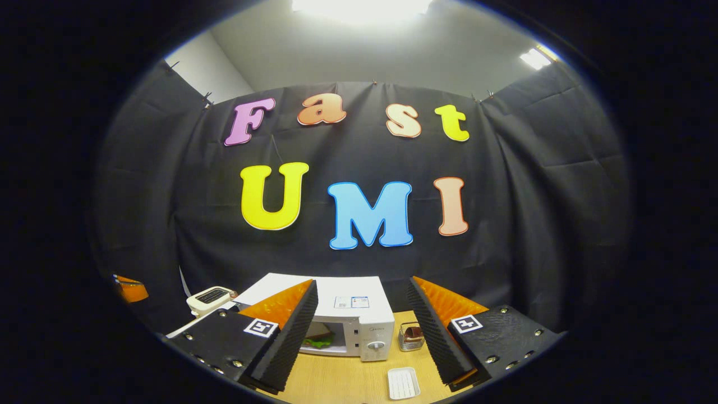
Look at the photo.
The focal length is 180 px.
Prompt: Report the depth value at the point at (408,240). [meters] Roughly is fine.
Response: 0.70m

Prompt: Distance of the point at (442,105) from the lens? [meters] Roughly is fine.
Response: 0.78m

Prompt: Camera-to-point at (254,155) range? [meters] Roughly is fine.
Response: 0.67m

